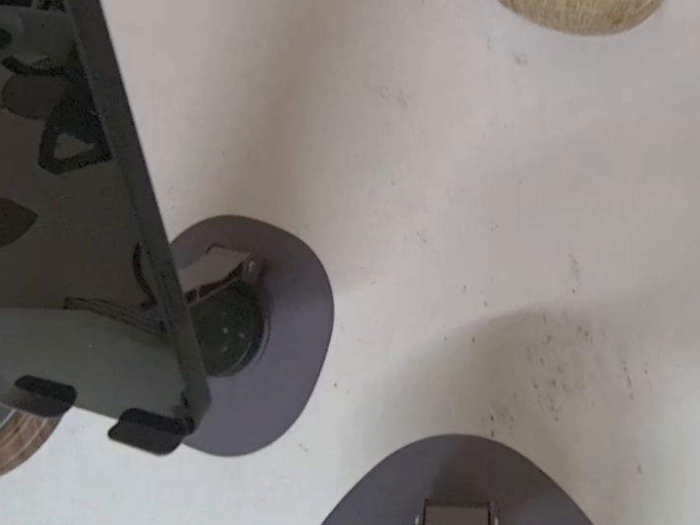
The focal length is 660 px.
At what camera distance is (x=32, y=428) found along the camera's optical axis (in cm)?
27.8

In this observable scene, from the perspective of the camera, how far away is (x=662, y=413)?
20.3 centimetres

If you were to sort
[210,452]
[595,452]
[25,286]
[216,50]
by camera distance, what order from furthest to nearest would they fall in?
[216,50], [210,452], [595,452], [25,286]

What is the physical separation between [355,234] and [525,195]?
6.5 centimetres

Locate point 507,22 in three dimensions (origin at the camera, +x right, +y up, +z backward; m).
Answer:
(0.062, 0.087, -0.248)

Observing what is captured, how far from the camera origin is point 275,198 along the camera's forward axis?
0.27 metres

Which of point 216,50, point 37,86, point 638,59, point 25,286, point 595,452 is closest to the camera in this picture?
point 37,86

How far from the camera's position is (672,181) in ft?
0.71

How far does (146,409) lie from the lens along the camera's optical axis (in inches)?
7.52

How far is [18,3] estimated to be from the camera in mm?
126

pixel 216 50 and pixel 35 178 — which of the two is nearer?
pixel 35 178

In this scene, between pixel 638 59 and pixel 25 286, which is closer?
pixel 25 286

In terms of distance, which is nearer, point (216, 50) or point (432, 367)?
point (432, 367)

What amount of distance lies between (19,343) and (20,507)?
119 millimetres

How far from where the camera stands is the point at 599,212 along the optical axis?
0.22 metres

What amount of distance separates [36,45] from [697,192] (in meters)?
0.20

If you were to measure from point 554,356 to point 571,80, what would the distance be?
9.6 cm

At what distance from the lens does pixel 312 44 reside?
0.904 feet

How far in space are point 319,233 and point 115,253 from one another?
0.11 metres

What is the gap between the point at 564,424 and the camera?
0.698 feet

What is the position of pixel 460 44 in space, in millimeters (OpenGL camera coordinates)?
(45, 80, -254)

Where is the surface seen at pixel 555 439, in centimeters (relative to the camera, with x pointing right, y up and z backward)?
(7.0, -5.5, -21.3)

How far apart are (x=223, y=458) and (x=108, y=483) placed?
48 millimetres
